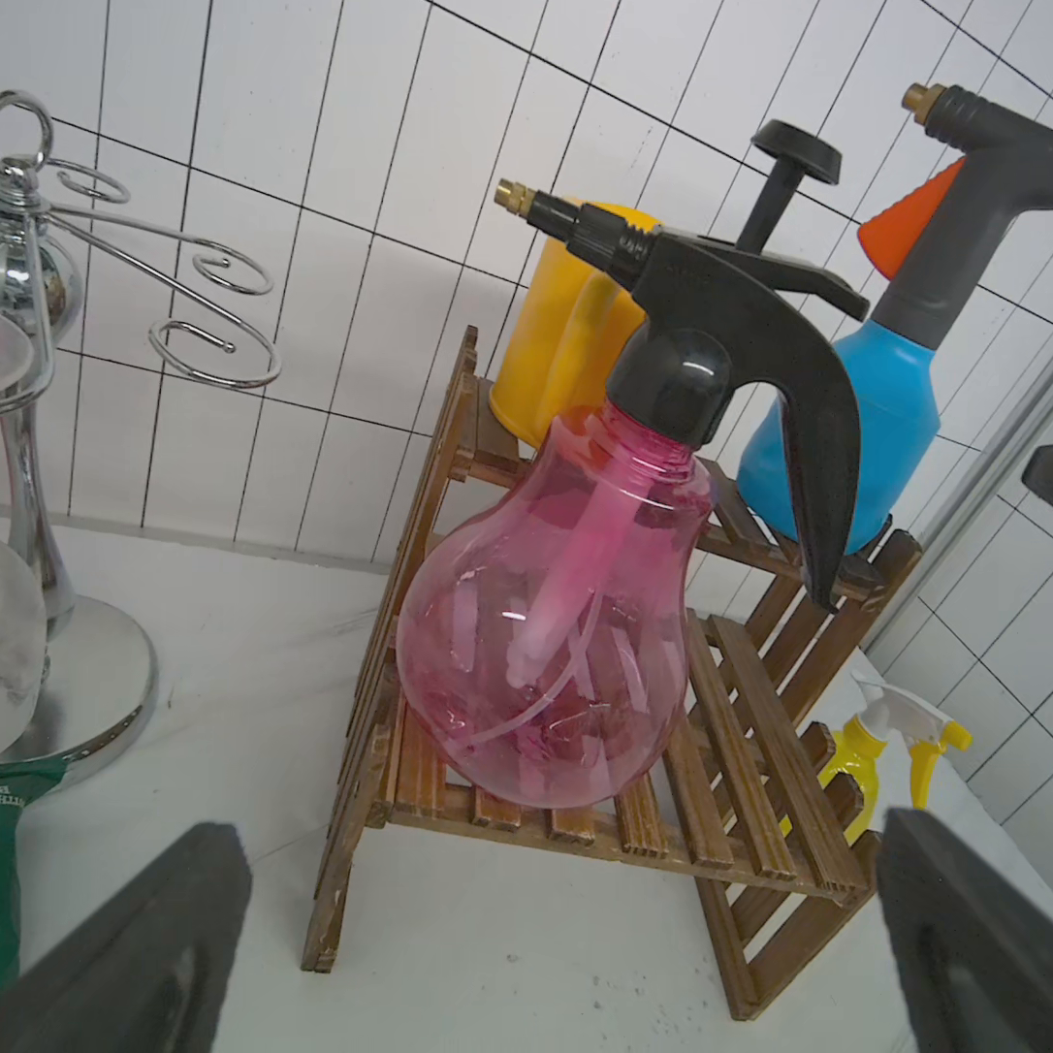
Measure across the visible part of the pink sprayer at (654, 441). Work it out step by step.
Real size ~ 23.2 cm
Opposite edges: (570, 806), (701, 238)
Size in pixels = sqrt((701 - 570)**2 + (806 - 238)**2) = 583 px
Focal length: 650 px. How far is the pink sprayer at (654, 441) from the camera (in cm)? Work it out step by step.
Distance = focal length * real size / size in pixels = 650 * 23.2 / 583 = 25.9 cm
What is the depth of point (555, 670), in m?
0.280
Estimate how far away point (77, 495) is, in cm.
55.3
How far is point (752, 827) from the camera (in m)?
0.367
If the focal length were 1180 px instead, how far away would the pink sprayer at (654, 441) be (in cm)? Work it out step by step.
Distance = focal length * real size / size in pixels = 1180 * 23.2 / 583 = 47.0 cm
